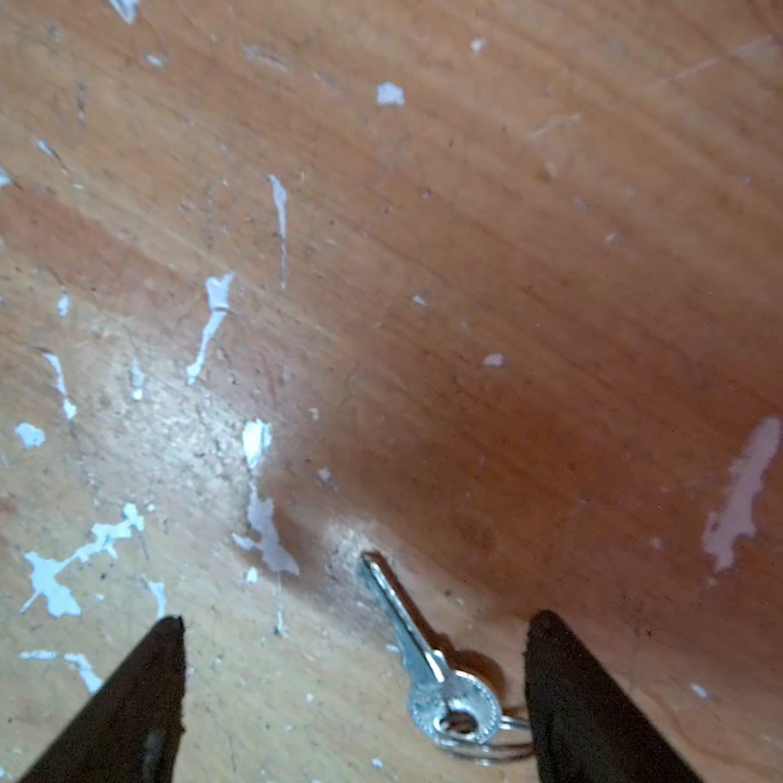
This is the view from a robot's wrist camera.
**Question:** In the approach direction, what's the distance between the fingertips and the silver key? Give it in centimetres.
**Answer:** Roughly 0.5 cm ahead of the tips.

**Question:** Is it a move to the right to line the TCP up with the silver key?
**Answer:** yes

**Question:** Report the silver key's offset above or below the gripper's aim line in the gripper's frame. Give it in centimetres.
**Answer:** Nudge it 3.0 cm down.

